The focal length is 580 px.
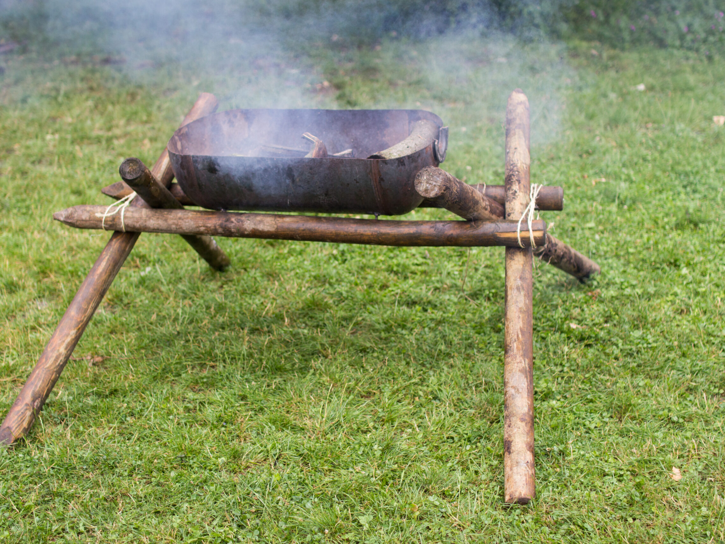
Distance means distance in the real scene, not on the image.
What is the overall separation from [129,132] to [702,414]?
5.20 m

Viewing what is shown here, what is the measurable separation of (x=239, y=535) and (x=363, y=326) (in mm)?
1355

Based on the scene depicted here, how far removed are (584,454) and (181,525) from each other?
161 centimetres

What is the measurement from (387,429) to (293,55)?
5882mm

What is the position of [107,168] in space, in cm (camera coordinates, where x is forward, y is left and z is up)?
(494, 220, 89)

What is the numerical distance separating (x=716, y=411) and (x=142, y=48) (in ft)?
25.2

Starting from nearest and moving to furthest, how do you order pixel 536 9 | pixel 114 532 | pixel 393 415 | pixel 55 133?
1. pixel 114 532
2. pixel 393 415
3. pixel 55 133
4. pixel 536 9

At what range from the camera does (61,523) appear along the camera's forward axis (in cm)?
218

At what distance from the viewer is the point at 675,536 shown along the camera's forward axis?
6.65 ft

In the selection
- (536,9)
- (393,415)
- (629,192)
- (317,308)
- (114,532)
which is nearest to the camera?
(114,532)

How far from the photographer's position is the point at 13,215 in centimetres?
429

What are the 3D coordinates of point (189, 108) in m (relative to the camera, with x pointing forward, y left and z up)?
(6.01, 1.81, 1.70)

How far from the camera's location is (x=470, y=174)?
15.3ft

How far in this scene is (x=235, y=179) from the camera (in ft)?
7.81

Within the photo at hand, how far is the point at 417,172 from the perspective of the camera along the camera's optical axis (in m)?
2.26

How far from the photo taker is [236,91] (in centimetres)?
623

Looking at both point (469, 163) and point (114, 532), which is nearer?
point (114, 532)

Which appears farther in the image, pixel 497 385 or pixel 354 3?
pixel 354 3

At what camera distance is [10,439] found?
7.99 feet

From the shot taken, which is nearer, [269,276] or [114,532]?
[114,532]

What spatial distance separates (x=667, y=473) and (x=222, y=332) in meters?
2.19

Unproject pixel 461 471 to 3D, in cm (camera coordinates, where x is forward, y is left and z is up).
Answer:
(234, -40, -81)

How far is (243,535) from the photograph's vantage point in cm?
213
